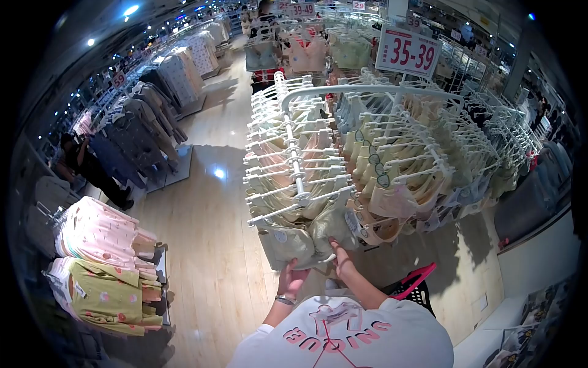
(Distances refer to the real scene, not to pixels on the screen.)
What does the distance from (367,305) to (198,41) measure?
4.032m

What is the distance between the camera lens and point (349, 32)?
1.143 m

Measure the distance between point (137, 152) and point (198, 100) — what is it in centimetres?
179.7

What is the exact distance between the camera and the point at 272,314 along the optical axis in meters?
0.462

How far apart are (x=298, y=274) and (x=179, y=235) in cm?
170.7

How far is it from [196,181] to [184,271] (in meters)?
1.044

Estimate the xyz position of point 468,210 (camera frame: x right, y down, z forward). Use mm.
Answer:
(1097, 131, 829)

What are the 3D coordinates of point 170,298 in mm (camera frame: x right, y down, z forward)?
(-1254, 1060, 1304)

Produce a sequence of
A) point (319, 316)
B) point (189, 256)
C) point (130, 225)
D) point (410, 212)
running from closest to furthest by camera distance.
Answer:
point (319, 316) < point (410, 212) < point (130, 225) < point (189, 256)

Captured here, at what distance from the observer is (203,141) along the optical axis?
2.180m

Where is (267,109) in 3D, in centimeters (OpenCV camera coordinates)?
(-12.3, -32.8, 70.9)

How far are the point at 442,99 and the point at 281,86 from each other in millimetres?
837

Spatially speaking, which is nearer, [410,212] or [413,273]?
[410,212]

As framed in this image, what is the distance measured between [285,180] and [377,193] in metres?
0.296

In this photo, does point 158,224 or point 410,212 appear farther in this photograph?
point 158,224

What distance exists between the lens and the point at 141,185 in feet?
6.102

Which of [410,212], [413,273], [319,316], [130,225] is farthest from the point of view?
[130,225]

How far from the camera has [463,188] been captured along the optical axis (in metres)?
0.533

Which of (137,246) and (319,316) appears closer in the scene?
(319,316)

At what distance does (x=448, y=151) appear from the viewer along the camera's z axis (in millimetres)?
595

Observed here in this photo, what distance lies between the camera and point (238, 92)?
2846 millimetres

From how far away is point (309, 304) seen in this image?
0.422 m

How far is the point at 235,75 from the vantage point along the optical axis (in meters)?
3.125
